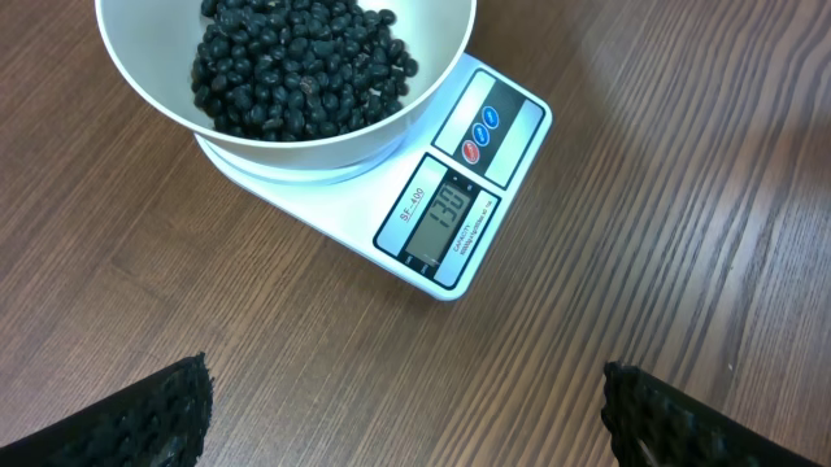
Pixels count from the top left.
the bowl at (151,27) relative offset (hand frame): 12.9 cm left; 7.3 cm up; 15.6 cm forward.
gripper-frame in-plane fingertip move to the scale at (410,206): 0.3 cm left; 2.4 cm down.
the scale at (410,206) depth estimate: 25.3 cm.
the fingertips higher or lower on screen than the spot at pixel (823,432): Higher.
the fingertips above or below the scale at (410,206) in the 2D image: Below.
